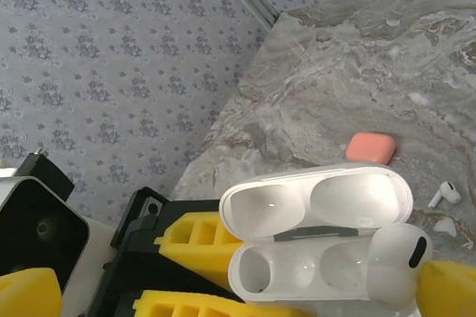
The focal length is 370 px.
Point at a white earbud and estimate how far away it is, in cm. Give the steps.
Pixel: (399, 248)
Edges: (379, 303), (410, 225)
Size in pixels = √((410 - 379)² + (303 - 225)²) = 84 px
Actual size ≈ 2.3 cm
Depth = focal length · actual size / size in pixels = 370 · 2.3 / 84 = 10.1 cm
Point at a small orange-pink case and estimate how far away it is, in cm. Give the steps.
Pixel: (369, 147)
Edges: (348, 145), (393, 150)
Size in pixels = √((393 - 348)² + (150 - 145)²) = 45 px
Actual size ≈ 5.8 cm
Depth = focal length · actual size / size in pixels = 370 · 5.8 / 45 = 47.7 cm
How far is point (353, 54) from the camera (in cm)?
60.8
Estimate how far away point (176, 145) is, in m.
0.84
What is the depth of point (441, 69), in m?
0.47
